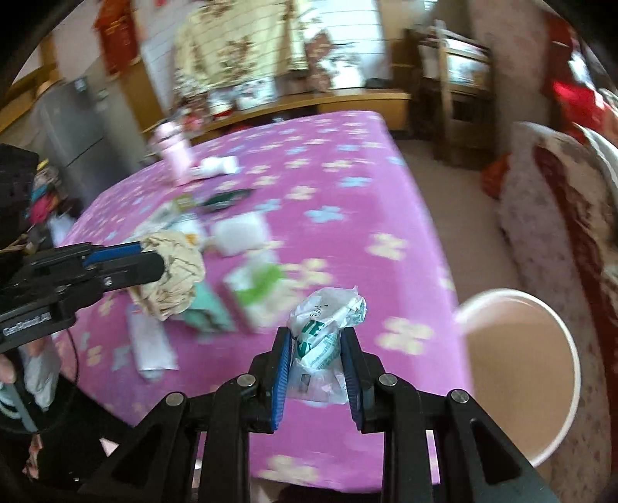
What is the depth value of the spot at x=131, y=386, in centimetres? Tell me briefly.
Depth: 20.0 cm.

hey which is further back, the spot at x=367, y=159 or the spot at x=329, y=433
Answer in a sentence.
The spot at x=367, y=159 is the more distant one.

is the spot at x=242, y=384 nearer to camera compared to the spot at x=510, y=276
Yes or no?
yes

Next, the distance between the spot at x=510, y=276 and the spot at x=242, y=384. Report lengths in centimetres. Tell me briefly.
96.1 cm or so.

What's the distance from my viewpoint to the spot at x=410, y=85, in centimetres? Answer in a sentence.
It's roughly 115.5 cm from the lens.

From where this photo was taken, how far away is the spot at x=450, y=275, in centimetres? Tell me briefly.
Somewhere near 73.7 cm.

Q: distance between the spot at x=329, y=433 and the spot at x=367, y=159, in centimetres? Tell me briefly.
Straight line: 42.6 cm.

